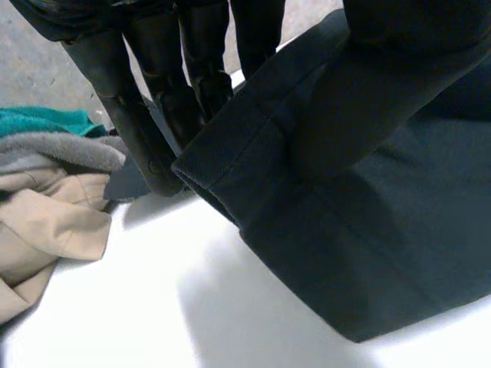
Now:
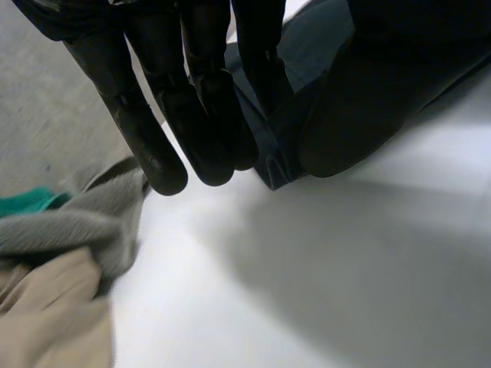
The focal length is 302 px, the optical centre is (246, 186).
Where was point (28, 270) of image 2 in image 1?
[65, 174]
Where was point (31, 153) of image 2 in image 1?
[84, 79]
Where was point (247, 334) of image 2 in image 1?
[193, 263]
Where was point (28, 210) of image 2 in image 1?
[72, 128]
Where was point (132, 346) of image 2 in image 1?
[120, 249]
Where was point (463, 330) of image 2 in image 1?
[288, 289]
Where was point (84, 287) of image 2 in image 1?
[99, 201]
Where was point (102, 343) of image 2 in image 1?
[100, 240]
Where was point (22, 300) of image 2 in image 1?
[60, 192]
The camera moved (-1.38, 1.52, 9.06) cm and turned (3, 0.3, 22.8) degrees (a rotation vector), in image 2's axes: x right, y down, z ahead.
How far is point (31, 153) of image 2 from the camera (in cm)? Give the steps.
In image 1: (84, 79)
Lens distortion: small
Without the rotation = (84, 79) rotated by (-3, -0.3, -22.8) degrees = (58, 166)
Parallax in x = 58 - 31 = 27 px
Pixels from centre = 58 - 246 = -188 px
Depth = (focal length × move right - pixels from centre × move ahead) / parallax = (302 × (-1.38) - (-188) × 9.06) / 27 = (-416.76 - (-1703.28)) / 27 = 1286.52 / 27 = 47.6 cm
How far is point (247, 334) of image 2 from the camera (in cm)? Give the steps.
In image 1: (193, 263)
Lens distortion: small
Without the rotation = (193, 263) rotated by (-3, -0.3, -22.8) degrees = (228, 295)
Parallax in y = 295 - 334 = -39 px
Pixels from centre = 295 - 186 = 109 px
Depth = (focal length × move down - pixels from centre × move ahead) / parallax = (302 × 1.52 - 109 × 9.06) / (-39) = (459.04 - 987.54) / (-39) = -528.5 / (-39) = 13.6 cm
